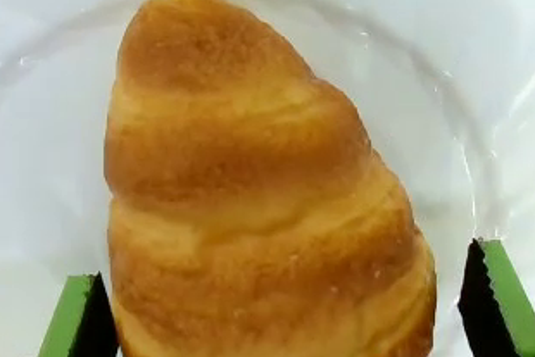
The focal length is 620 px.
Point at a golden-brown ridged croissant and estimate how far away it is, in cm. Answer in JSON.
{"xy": [273, 276], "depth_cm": 10.5}
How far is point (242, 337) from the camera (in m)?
0.105
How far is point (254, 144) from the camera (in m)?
0.103
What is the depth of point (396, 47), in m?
0.119
